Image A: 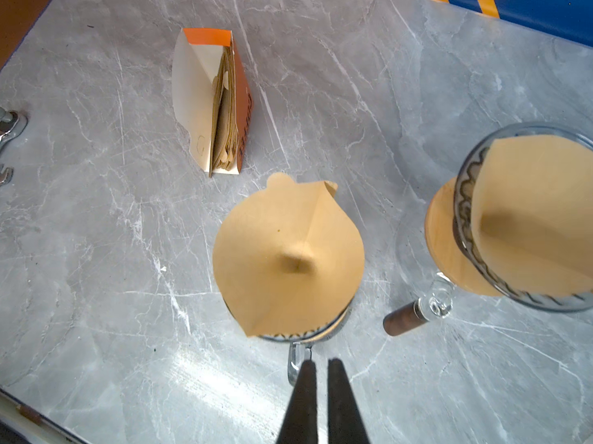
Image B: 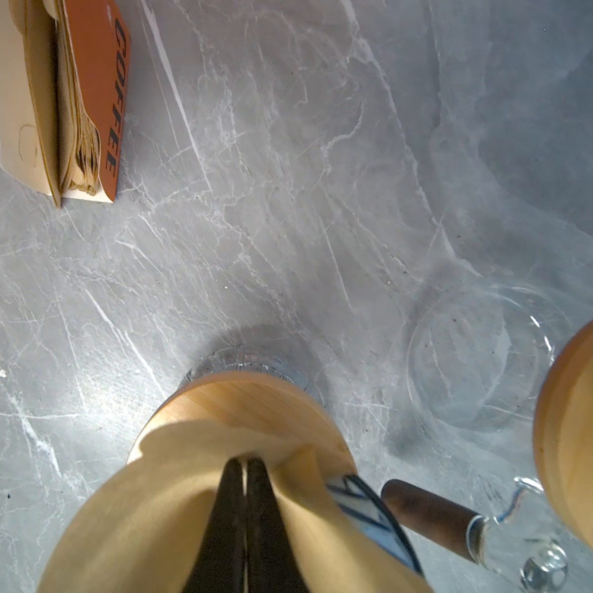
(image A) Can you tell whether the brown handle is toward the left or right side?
right

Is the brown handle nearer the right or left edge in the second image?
right

